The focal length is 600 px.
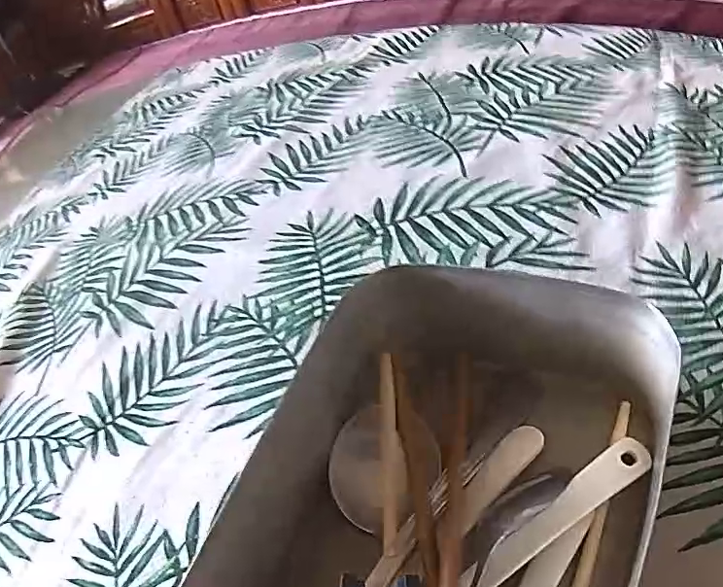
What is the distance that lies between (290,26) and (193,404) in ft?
3.460

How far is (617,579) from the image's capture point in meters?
0.165

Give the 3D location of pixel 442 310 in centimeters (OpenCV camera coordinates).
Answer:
(3.1, 0.6, 23.0)

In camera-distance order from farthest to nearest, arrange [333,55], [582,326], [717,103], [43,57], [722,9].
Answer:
[43,57], [722,9], [333,55], [717,103], [582,326]

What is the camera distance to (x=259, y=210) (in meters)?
0.393

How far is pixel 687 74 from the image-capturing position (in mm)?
416

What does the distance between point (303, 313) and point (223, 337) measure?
45 mm

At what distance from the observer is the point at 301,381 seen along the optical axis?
0.660ft

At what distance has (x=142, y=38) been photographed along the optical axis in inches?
59.45

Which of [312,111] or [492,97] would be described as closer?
[492,97]

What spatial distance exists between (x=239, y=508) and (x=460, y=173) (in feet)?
0.841

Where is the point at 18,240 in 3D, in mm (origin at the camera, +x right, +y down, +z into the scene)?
(-326, -69, 513)

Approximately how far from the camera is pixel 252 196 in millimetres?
410

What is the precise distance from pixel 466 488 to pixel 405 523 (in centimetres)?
2.7

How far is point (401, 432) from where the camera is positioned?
0.213m

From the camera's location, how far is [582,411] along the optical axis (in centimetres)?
21.3

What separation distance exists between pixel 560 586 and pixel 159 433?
196mm

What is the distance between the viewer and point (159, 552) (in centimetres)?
22.4

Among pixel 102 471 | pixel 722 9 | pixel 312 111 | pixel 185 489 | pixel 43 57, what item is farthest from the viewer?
pixel 43 57

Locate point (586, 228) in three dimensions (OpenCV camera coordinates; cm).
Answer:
(11.6, -3.8, 30.0)

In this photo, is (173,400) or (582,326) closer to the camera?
(582,326)

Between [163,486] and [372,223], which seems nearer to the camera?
[163,486]

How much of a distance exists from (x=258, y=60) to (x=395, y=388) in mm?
535
